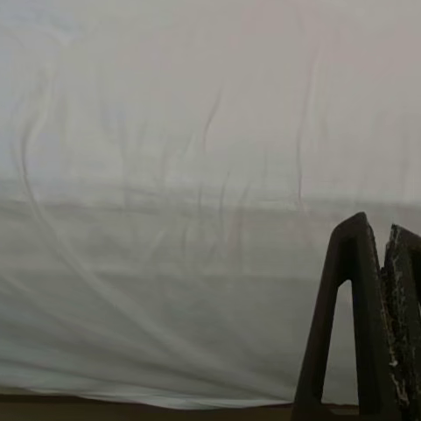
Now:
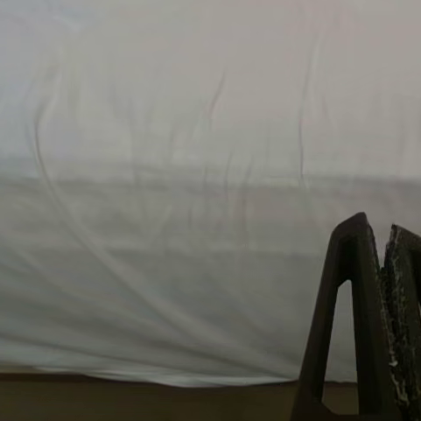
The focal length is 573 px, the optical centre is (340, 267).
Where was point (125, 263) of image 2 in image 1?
[116, 287]
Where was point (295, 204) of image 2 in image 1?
[293, 229]
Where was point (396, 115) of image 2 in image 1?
[398, 135]
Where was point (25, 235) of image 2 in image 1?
[12, 259]
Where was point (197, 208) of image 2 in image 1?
[190, 232]
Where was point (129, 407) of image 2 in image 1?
[124, 420]
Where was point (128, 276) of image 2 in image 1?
[119, 300]
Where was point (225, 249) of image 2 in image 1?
[220, 273]
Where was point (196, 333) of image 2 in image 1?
[190, 357]
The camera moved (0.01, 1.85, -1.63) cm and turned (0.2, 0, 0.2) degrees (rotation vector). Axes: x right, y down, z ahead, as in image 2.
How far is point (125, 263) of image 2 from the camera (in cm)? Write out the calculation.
Same point in image 1: (116, 287)
Lens distortion: small
Corrected for the turn = (116, 287) rotated by (-0.2, 0, -0.2) degrees = (116, 290)
Parallax in y = 290 − 263 = 27 px
Pixels from centre = 290 − 267 = 23 px
Depth = (focal length × move down − pixels from centre × move ahead) ÷ parallax = (573 × 1.85 − 23 × (-1.63)) ÷ 27 = (1060.05 − (-37.49)) ÷ 27 = 1097.54 ÷ 27 = 40.6 cm
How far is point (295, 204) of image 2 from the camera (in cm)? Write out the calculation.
Same point in image 1: (293, 229)
Lens distortion: small
Corrected for the turn = (293, 229) rotated by (-0.2, 0, -0.2) degrees = (293, 231)
Parallax in y = 231 − 204 = 27 px
Pixels from centre = 231 − 267 = -36 px
Depth = (focal length × move down − pixels from centre × move ahead) ÷ parallax = (573 × 1.85 − (-36) × (-1.63)) ÷ 27 = (1060.05 − 58.68) ÷ 27 = 1001.37 ÷ 27 = 37.1 cm
